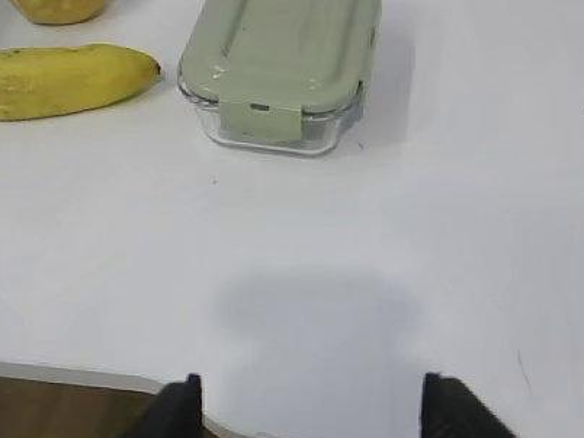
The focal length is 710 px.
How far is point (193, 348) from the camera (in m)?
0.354
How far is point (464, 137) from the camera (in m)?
0.445
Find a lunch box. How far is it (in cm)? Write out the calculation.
Location: (282, 50)
Edges: (188, 42), (371, 65)
Span in the image = sqrt((371 - 188)^2 + (65 - 42)^2) = 184 px
Actual span ≈ 10.3 cm
Depth = focal length * actual span / span in the image = 710 * 10.3 / 184 = 39.7 cm
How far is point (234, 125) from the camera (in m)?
0.400
